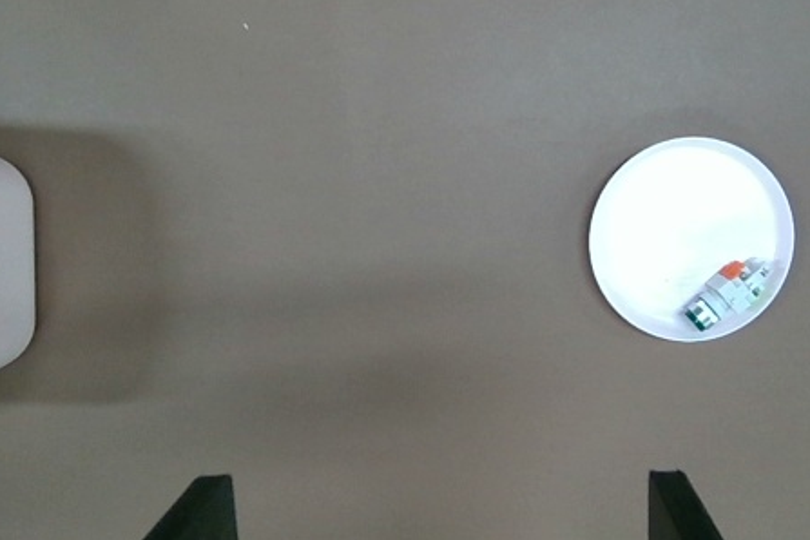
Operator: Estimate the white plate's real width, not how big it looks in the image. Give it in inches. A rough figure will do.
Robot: 7 inches.
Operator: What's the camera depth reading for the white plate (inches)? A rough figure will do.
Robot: 25 inches.
